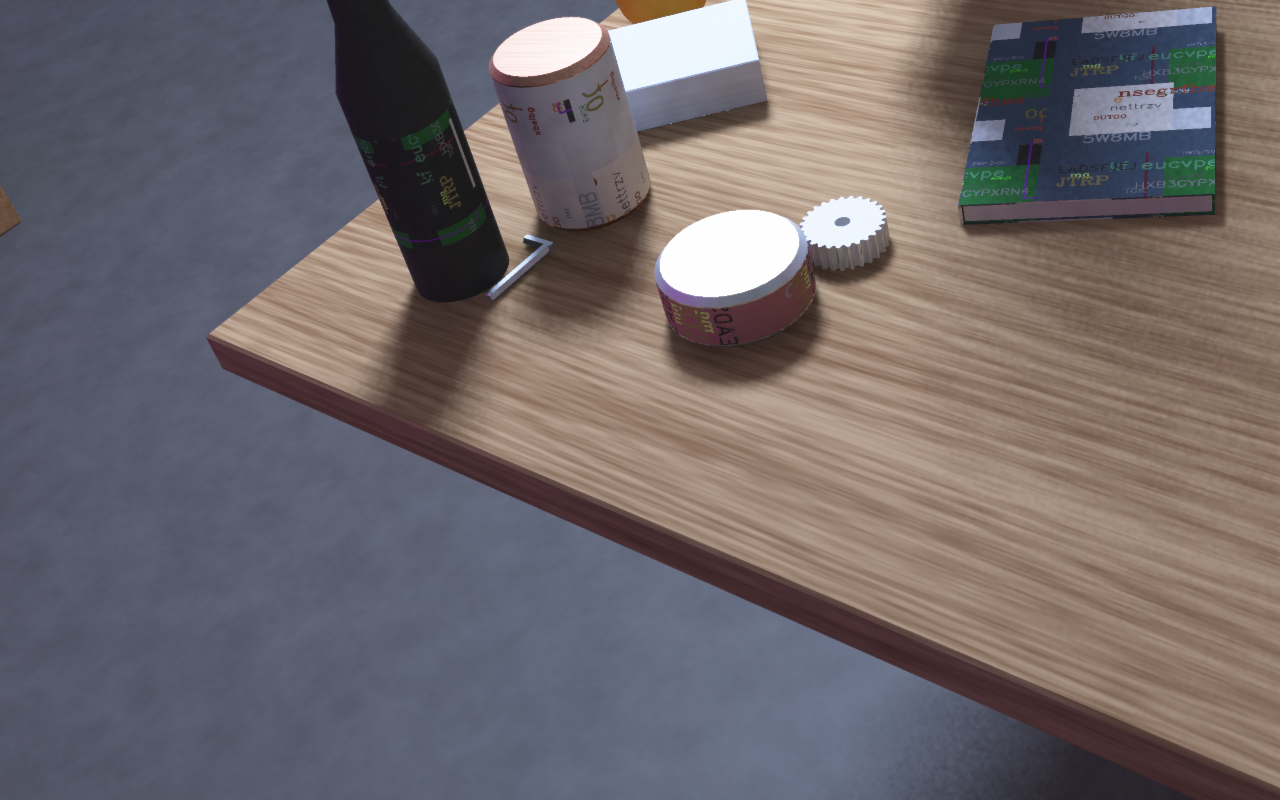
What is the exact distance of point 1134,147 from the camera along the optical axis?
88.3 cm

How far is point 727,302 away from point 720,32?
297 millimetres

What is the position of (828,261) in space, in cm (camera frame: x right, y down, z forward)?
(10.5, -7.7, 88.7)

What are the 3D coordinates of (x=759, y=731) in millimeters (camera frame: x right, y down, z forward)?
(115, 320, 1534)

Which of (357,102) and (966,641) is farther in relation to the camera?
(357,102)

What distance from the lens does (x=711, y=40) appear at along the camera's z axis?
1.054 m

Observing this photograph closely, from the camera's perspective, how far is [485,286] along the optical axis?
0.953 meters

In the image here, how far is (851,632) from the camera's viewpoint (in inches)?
28.04

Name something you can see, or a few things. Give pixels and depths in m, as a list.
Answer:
- hex key (523, 267): 0.953 m
- book (1095, 120): 0.911 m

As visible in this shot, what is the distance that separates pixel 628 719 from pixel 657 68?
0.761 meters

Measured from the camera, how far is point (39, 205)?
2.724m

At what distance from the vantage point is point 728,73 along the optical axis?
1.025 m

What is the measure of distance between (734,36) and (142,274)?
64.71 inches

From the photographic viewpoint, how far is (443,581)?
5.885 ft

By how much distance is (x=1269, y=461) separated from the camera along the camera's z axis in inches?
27.82

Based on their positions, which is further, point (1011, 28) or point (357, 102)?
point (1011, 28)

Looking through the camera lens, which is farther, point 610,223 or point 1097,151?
point 610,223

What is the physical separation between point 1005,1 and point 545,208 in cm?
34.9
